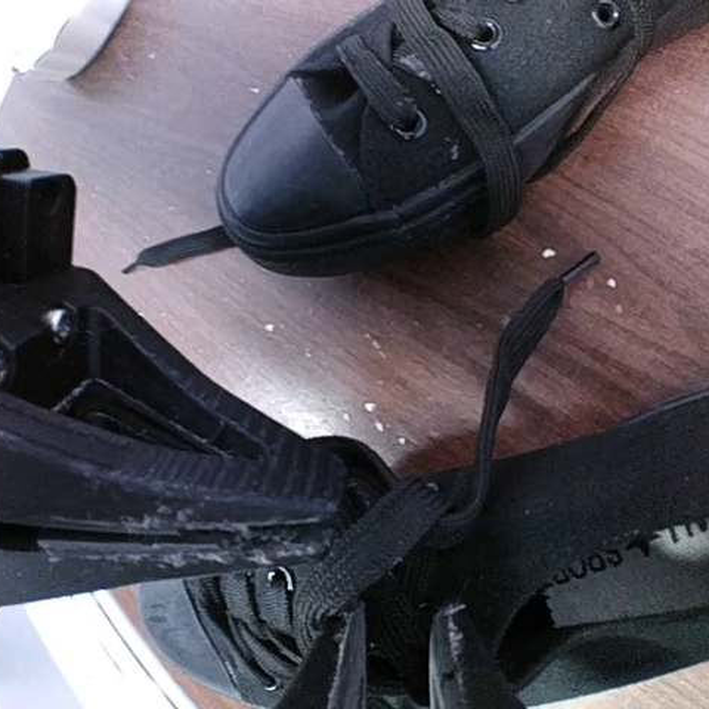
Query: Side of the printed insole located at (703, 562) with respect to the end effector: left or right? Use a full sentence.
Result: To bring the tool in line with the printed insole located at (703, 562), nudge it right.
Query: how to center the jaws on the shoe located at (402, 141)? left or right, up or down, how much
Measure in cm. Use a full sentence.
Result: Aligning the claw with the shoe located at (402, 141) in the tool frame takes 0 cm to the right and 9 cm up.
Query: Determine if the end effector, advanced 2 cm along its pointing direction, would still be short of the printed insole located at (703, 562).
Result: No.
